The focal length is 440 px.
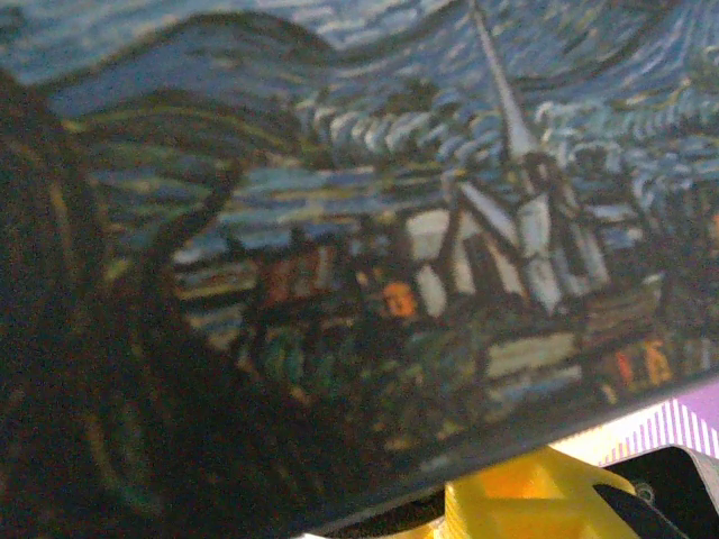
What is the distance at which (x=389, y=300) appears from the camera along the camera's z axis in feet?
0.198

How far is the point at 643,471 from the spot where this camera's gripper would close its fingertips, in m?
0.111

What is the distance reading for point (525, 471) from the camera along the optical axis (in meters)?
0.064

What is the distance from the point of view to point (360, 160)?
62mm

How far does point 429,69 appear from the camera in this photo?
2.56 inches

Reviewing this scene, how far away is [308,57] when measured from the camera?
0.062 meters

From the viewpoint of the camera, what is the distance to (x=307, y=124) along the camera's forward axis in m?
0.061

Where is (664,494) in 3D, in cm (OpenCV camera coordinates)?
(9.8, 7.1, 13.8)

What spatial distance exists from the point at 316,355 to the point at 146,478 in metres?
0.024

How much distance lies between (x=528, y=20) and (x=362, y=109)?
0.031 metres

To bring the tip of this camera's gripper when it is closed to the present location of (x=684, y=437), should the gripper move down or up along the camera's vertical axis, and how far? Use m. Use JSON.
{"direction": "down", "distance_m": 0.176}

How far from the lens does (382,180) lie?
0.063m

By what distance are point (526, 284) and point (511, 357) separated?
0.011 metres

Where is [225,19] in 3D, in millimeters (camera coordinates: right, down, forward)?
(-18, -35, 60)

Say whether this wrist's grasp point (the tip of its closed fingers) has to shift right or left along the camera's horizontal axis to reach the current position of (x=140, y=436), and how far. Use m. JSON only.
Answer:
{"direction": "left", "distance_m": 0.026}

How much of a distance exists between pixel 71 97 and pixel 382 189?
0.042m

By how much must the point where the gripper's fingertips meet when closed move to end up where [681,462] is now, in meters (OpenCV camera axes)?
(0.101, 0.024, 0.043)

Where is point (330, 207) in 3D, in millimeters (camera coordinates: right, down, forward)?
(-3, -9, 61)

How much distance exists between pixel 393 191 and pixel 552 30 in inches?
1.48

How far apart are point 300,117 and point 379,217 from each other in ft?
0.058

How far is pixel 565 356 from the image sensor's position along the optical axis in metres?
0.063

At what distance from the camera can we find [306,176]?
61mm
